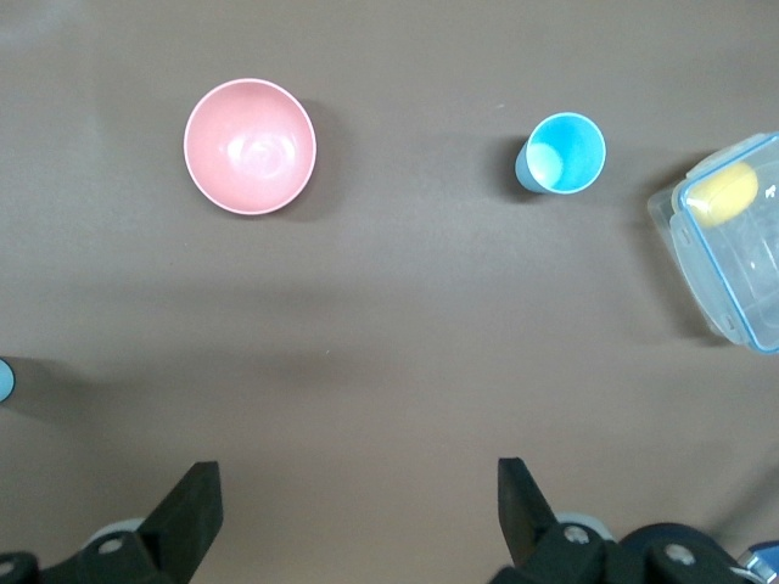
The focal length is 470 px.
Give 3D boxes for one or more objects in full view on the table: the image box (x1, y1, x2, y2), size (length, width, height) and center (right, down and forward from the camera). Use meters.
- blue cup: [515, 112, 606, 195], [0.079, 0.077, 0.073], [0.170, -0.141, 0.494] m
- pink bowl: [184, 79, 316, 214], [0.131, 0.130, 0.046], [-0.144, -0.152, 0.505] m

